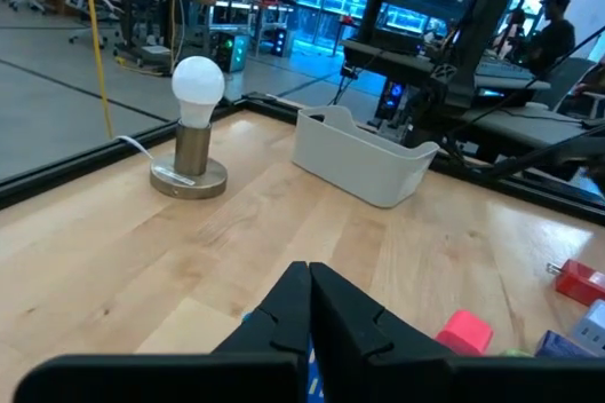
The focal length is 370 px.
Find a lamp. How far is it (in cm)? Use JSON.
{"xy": [189, 176], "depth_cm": 45.6}
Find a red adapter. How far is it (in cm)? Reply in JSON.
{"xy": [582, 284], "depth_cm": 41.9}
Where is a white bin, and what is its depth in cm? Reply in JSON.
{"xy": [374, 167], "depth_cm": 50.5}
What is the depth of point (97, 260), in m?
0.326
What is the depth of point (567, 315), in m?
0.398
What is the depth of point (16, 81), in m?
3.067
